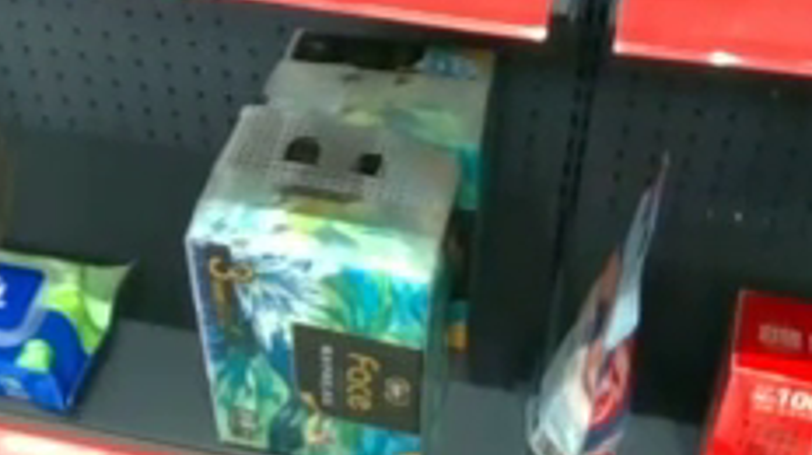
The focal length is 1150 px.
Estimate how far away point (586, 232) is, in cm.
86.2
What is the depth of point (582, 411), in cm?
65.3
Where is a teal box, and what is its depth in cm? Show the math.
Position in the image: (320, 218)
Opposite edges: (194, 284), (442, 302)
Size in the image = √((442 − 194)² + (302 − 284)²) = 249 px
Actual size ≈ 13.7 cm
Depth = focal length × actual size / size in the image = 1150 × 13.7 / 249 = 63.3 cm
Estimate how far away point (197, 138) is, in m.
0.926
